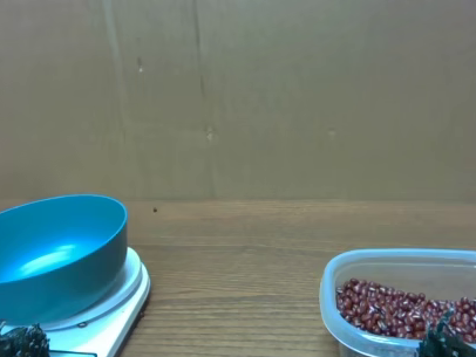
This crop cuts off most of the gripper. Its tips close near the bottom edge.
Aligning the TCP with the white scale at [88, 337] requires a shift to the left.
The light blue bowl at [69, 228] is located 38.9cm from the end effector's fingertips.
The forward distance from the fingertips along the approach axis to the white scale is 18.7cm.
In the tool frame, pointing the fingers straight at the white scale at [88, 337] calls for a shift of 13.2cm to the left and 17.4cm down.
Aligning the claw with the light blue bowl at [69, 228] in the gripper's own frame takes 19.1cm to the left and 13.0cm down.
